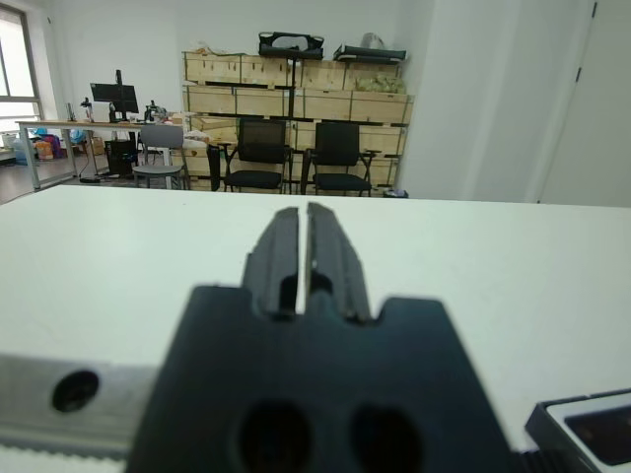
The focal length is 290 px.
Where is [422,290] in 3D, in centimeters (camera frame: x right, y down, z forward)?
(13.3, 5.7, 31.8)

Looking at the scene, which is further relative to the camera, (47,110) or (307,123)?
(47,110)

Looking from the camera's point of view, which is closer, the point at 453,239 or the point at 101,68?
the point at 453,239

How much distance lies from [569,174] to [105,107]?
168.00 inches

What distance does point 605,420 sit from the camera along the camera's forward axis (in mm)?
151

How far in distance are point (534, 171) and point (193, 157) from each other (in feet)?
9.980

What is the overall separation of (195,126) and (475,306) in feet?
10.240

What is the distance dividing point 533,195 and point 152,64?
13.769 feet

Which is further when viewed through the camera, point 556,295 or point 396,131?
point 396,131

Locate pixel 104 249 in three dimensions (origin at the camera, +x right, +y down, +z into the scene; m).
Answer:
(-0.257, 0.015, 0.378)

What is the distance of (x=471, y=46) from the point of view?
231.7 centimetres

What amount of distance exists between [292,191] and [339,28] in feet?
6.132

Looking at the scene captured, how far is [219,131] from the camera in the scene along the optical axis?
9.543 feet

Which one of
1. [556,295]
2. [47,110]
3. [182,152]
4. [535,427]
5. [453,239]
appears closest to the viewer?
[535,427]

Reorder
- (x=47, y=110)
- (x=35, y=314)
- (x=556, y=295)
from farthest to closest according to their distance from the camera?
(x=47, y=110) > (x=556, y=295) > (x=35, y=314)

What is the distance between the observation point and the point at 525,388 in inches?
7.84

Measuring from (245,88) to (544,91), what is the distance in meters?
2.539

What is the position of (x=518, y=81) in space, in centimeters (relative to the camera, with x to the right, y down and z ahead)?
(171.3, -124.2, 225.8)

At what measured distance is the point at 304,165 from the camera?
9.186 feet

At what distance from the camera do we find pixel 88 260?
0.348 m

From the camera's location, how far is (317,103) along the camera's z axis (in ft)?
9.505

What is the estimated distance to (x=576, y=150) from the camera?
6.700 feet

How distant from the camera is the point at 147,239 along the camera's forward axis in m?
0.414
